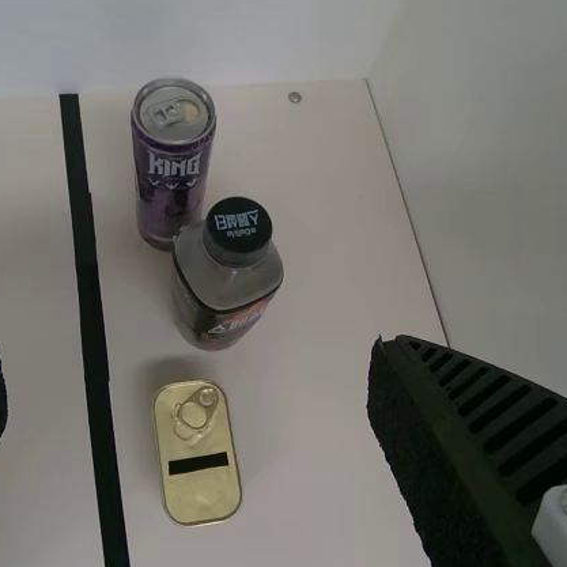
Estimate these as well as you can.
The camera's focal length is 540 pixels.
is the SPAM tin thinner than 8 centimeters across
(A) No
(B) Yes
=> B
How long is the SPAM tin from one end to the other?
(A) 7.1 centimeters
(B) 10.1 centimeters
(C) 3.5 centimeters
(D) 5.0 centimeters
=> B
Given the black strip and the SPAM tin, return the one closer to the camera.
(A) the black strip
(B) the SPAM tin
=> B
